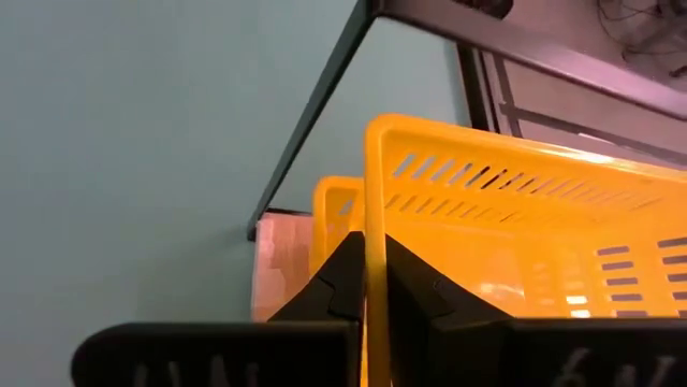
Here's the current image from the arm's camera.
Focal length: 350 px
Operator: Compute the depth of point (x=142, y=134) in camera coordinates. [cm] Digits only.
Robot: 21.5
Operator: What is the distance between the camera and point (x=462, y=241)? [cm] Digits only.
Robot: 17.9
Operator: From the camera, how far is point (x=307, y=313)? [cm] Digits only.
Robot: 6.1
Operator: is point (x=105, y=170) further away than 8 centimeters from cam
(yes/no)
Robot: Yes.
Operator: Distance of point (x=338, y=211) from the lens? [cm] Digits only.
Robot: 14.4
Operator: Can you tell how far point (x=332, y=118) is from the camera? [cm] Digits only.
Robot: 27.2
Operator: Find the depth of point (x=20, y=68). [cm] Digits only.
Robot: 20.2
